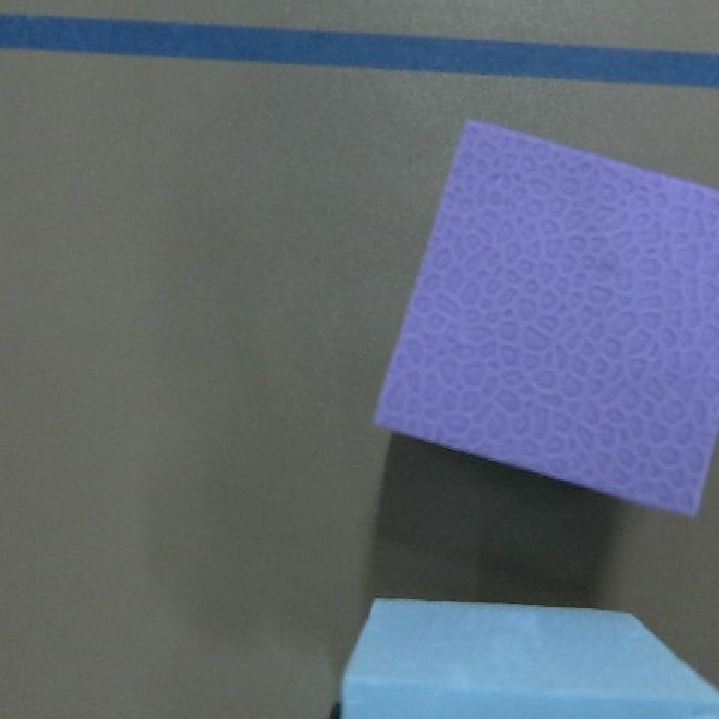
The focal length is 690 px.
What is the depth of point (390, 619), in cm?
13.4
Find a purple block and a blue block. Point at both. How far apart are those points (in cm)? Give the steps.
Purple block: pixel (578, 315), depth ~ 12.7 cm
Blue block: pixel (526, 665), depth ~ 11.4 cm
Difference in the image plane ~ 6.0 cm
Depth difference = 12.7 - 11.4 = 1.3 cm
Total distance = sqrt(difference in the image plane**2 + depth difference**2) = sqrt(6.0**2 + 1.3**2) = 6.1 cm
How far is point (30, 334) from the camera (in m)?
0.187
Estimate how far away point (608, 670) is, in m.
0.116
